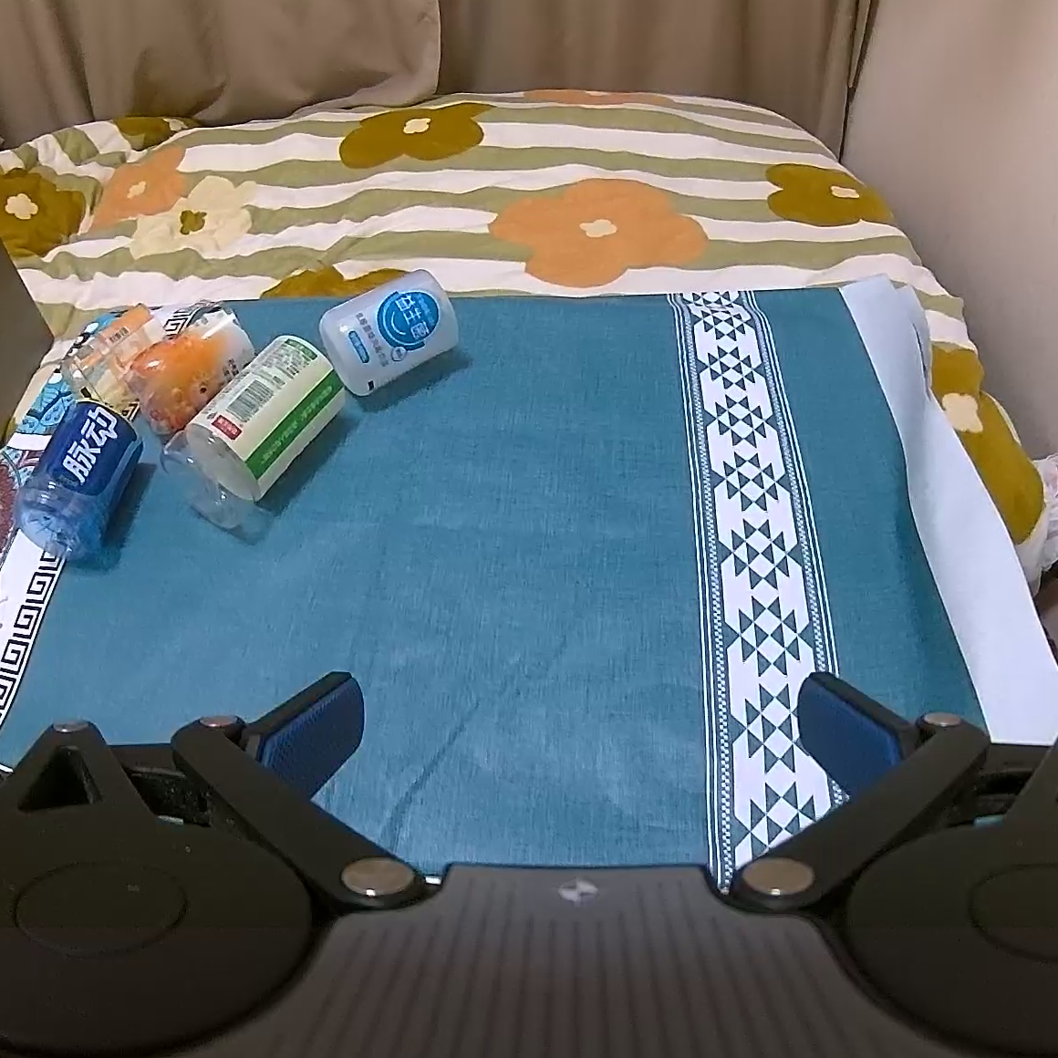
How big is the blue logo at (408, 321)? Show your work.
Physical size ≈ 3.7 cm
Opposite edges: (378, 321), (438, 321)
Size in pixels = 438 - 378 = 60 px
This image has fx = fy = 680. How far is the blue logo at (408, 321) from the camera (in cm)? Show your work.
Depth = focal length · physical size / size in pixels = 680 · 3.7 / 60 = 41.9 cm
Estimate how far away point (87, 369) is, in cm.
37.8
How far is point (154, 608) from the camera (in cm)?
33.6
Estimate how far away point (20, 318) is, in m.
0.724
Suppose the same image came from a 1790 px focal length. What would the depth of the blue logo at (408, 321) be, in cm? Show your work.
Depth = focal length · physical size / size in pixels = 1790 · 3.7 / 60 = 110.4 cm
